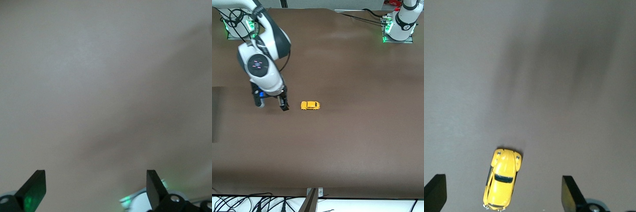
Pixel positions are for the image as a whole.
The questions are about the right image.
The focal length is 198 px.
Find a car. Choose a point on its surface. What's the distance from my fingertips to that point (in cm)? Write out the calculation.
Where the fingertips would meet: pixel (505, 180), depth ≈ 16.4 cm
Car: pixel (502, 178), depth ≈ 31.1 cm
Ahead = object depth − fingertip depth = 31.1 − 16.4 = 14.7 cm
Right of the fingertips ≈ -1.6 cm
Down from the fingertips ≈ 5.1 cm
Total distance = √(ahead² + right² + down²) = √(14.7² + (-1.6)² + 5.1²) = 15.6 cm
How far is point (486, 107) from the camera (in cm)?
31.7
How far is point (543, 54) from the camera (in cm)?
30.7
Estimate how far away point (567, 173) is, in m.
0.345
